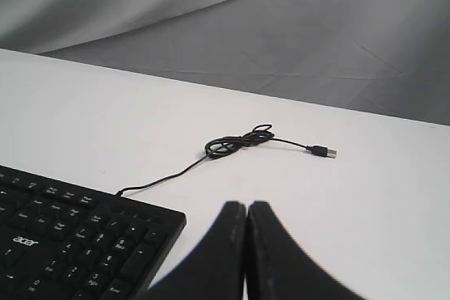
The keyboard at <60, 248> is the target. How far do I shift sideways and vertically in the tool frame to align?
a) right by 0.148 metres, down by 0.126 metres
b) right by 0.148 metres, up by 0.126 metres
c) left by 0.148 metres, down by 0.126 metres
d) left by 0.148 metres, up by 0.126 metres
c
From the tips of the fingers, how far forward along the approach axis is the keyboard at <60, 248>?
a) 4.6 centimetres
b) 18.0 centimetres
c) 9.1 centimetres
b
